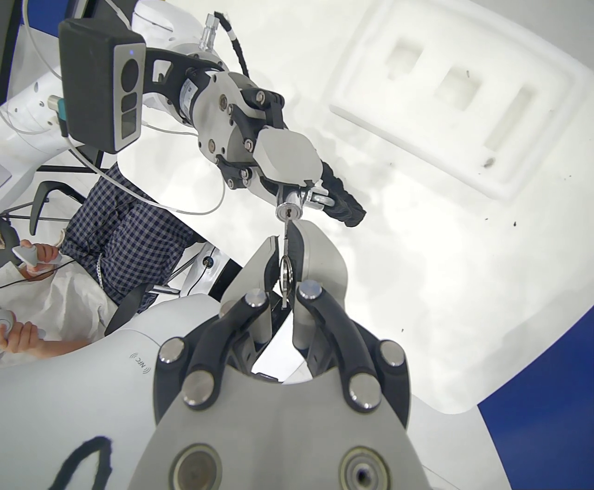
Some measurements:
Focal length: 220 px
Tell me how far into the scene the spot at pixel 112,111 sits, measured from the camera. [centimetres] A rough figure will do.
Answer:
roughly 12 cm
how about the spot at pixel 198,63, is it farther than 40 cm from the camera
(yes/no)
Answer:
no
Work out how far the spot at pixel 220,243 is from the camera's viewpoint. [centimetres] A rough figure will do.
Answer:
roughly 52 cm
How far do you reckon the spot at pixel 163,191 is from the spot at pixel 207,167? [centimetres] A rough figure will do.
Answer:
roughly 15 cm
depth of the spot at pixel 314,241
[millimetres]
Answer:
roughly 108 mm
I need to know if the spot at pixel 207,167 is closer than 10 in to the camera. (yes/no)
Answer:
no
